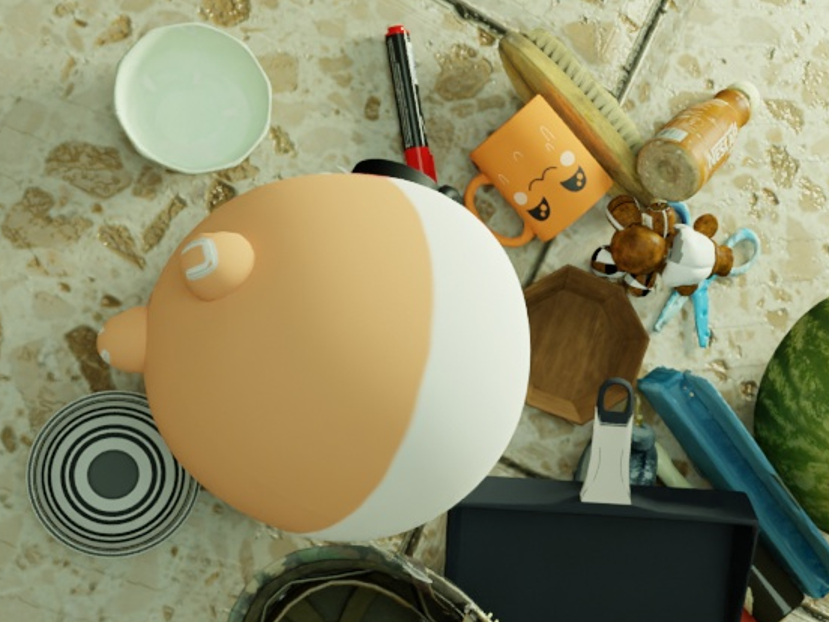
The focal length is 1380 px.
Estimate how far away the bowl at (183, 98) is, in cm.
106.1
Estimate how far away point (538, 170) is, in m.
1.111
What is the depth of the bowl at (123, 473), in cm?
101.5
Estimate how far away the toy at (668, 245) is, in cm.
117.8
